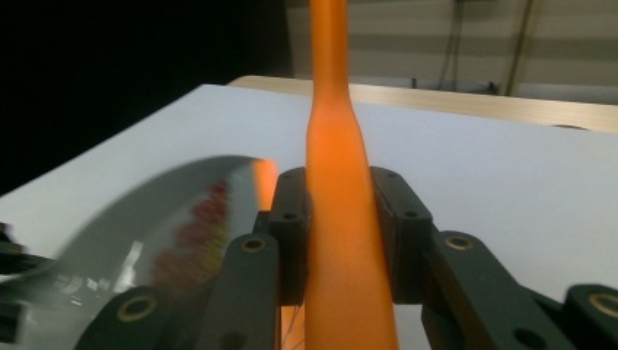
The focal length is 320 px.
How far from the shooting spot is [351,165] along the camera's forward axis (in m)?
0.11

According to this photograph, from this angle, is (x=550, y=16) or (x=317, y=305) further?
(x=550, y=16)

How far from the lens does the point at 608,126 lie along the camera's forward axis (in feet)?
1.08

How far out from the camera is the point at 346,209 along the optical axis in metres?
0.09

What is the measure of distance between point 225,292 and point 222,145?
358 mm

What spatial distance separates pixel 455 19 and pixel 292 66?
668 millimetres

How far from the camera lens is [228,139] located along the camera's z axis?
0.41 meters

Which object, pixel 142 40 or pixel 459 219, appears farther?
pixel 142 40

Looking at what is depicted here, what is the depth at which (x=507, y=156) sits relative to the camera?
0.29 meters

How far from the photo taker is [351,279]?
0.08m

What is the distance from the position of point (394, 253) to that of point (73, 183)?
432mm

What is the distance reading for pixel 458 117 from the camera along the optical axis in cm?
35.7

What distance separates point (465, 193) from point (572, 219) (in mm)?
71

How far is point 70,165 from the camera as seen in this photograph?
1.379 feet

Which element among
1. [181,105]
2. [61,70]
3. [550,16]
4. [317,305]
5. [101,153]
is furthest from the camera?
[550,16]

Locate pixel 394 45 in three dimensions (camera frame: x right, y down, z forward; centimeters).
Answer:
(37.3, -55.7, 137.2)

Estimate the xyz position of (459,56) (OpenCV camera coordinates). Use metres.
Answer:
(0.615, -0.480, 1.280)

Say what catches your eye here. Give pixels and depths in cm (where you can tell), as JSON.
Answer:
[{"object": "pan", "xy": [145, 219]}, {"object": "brush handle", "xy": [338, 181], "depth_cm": 9.9}]
